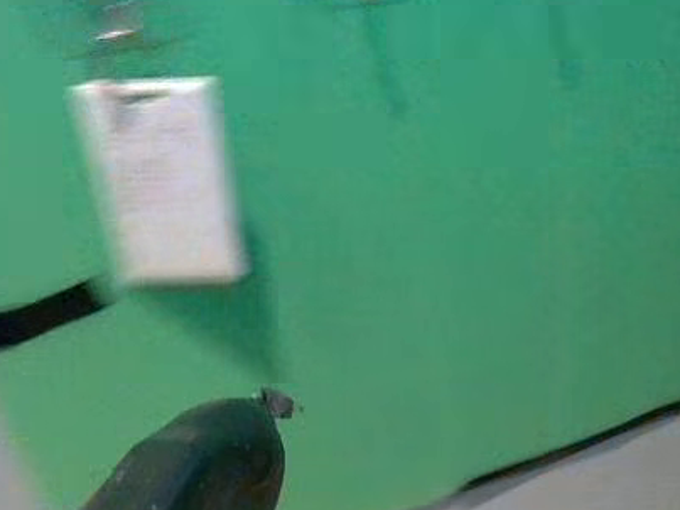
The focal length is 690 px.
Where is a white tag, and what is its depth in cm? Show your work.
Pixel: (154, 132)
Edges: (143, 80), (176, 280)
Size in pixels = sqrt((176 - 143)**2 + (280 - 80)**2) = 203 px
Real size ~ 7.6 cm
Depth = focal length * real size / size in pixels = 690 * 7.6 / 203 = 25.8 cm
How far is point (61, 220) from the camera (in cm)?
25.8
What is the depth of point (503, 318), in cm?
37.1
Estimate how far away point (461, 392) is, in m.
0.383
